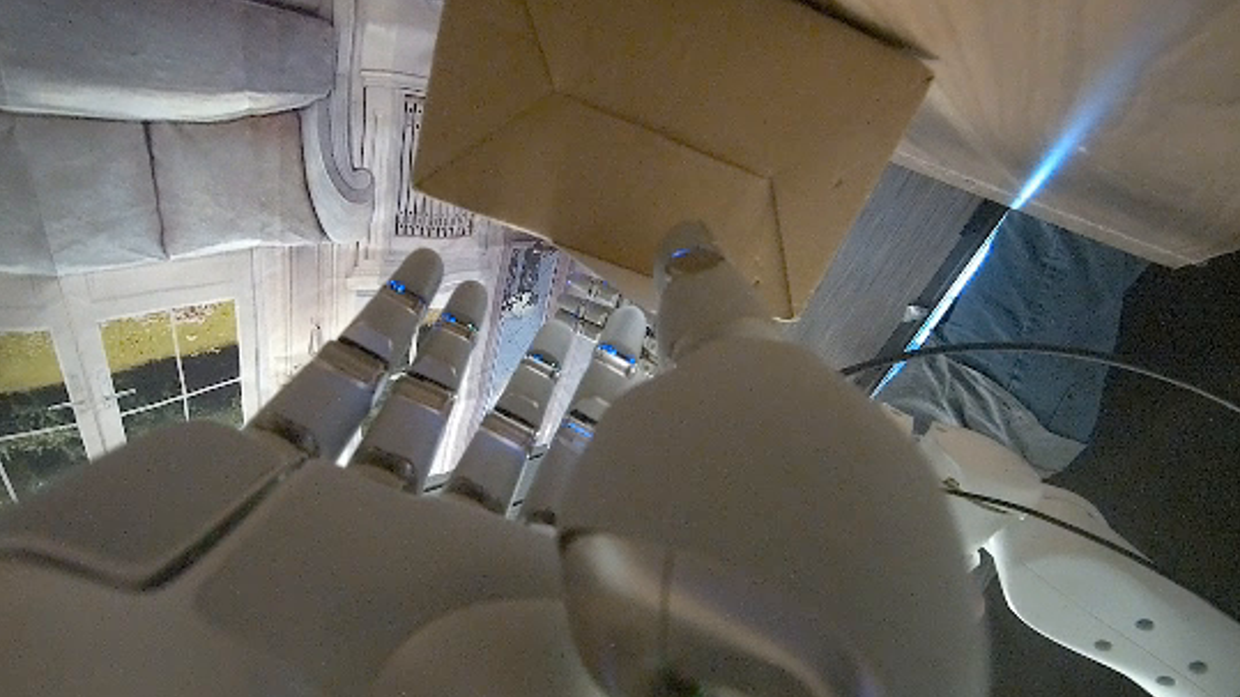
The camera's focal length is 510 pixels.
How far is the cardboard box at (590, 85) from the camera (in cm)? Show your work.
True size ≈ 14.4 cm
Edge pixels: (442, 25), (866, 197)
Size in the image = √((866 − 442)² + (197 − 25)²) = 458 px
Depth = focal length × true size ÷ size in the image = 510 × 14.4 ÷ 458 = 16.0 cm
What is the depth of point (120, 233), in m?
0.562
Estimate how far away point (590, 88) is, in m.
0.157
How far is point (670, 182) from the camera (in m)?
0.168
